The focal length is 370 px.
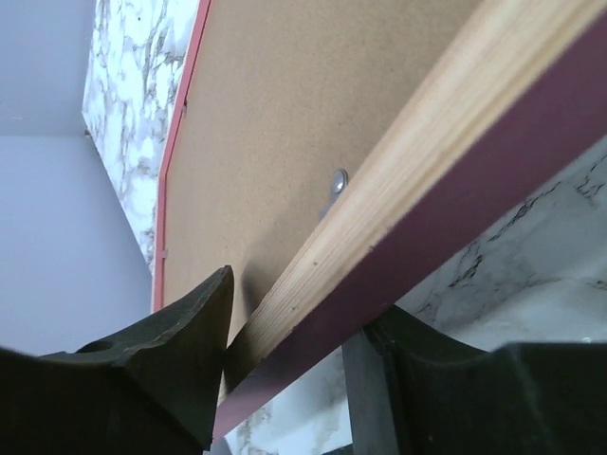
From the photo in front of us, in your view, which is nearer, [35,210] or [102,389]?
[102,389]

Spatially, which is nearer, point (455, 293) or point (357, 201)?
point (357, 201)

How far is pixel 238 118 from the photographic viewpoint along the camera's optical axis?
19.8cm

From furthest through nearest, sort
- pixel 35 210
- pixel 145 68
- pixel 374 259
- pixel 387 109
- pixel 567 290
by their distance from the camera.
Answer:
1. pixel 35 210
2. pixel 145 68
3. pixel 567 290
4. pixel 387 109
5. pixel 374 259

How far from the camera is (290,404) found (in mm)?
385

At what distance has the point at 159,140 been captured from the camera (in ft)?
1.621

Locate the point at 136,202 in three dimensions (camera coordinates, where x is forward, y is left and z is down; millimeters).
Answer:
(591, 271, -47)

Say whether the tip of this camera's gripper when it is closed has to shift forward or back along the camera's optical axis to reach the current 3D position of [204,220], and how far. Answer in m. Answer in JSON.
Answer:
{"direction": "forward", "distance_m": 0.090}

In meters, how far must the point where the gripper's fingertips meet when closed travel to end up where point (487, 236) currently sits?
0.132

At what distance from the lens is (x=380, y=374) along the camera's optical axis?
76 mm

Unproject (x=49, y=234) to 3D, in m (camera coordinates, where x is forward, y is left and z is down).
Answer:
(0.610, 0.425, 0.004)

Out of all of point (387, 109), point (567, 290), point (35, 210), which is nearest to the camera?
point (387, 109)

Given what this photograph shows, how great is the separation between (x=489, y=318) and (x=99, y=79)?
0.681 metres

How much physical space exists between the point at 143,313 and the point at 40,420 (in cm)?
62.1

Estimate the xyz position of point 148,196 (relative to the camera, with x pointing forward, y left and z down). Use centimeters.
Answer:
(55.2, 23.5, -5.3)

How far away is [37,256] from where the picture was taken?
0.580 metres

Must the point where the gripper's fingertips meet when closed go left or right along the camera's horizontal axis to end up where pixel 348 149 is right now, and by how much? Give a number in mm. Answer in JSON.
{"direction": "right", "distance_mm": 19}

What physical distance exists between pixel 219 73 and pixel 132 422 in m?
0.230

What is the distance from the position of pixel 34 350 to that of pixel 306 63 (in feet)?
1.871

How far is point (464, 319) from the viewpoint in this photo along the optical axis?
0.769ft

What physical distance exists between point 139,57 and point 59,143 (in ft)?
1.174

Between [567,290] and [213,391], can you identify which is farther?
[567,290]

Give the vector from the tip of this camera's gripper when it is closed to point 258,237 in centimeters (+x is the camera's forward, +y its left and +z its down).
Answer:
(0.7, 1.4, -1.6)

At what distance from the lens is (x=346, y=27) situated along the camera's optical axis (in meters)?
0.115

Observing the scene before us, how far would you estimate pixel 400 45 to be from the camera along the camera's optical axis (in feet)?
0.306

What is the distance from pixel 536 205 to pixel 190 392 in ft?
0.629

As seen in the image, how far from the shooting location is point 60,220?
0.634 metres
